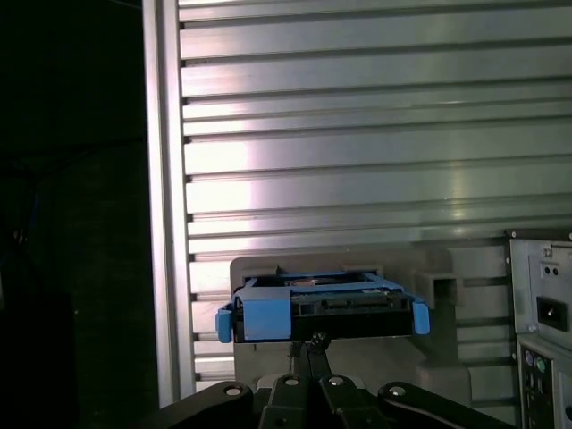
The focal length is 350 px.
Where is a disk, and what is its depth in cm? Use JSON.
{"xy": [322, 308], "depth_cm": 19.7}
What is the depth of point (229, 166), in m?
0.356
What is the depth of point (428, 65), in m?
0.354
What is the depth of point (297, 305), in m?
0.197
